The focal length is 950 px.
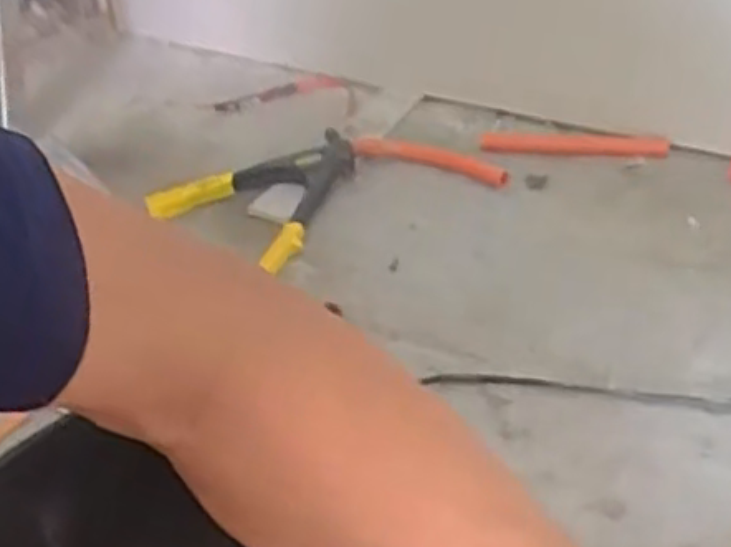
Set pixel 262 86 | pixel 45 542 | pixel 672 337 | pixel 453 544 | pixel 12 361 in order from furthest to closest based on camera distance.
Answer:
pixel 262 86 > pixel 672 337 > pixel 45 542 > pixel 453 544 > pixel 12 361

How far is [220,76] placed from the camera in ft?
5.262

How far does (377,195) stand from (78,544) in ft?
2.941

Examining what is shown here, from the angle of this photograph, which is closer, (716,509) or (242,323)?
(242,323)

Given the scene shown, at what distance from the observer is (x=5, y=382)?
25.2cm

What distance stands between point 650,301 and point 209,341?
0.767 metres

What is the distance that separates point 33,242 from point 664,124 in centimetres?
119.1

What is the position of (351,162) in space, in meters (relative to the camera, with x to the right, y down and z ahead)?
(-0.018, -0.144, 1.237)

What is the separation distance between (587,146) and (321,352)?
987 mm

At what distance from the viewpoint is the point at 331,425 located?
276 millimetres

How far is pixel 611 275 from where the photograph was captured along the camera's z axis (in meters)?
1.018

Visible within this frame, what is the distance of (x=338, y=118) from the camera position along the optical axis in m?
1.379

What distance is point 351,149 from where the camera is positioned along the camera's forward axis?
124.9 centimetres

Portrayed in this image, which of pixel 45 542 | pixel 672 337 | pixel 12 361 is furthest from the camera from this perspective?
pixel 672 337

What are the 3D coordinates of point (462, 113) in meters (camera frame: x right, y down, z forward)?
(0.141, -0.234, 1.384)

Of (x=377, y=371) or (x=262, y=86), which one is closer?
(x=377, y=371)

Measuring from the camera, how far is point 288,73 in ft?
4.964

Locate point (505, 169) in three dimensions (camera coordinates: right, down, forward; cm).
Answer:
(17.9, -13.3, 120.7)

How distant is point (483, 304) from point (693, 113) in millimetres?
442

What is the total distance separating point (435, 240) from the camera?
3.734 ft

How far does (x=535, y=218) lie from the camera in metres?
1.124

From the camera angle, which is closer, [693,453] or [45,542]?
[45,542]
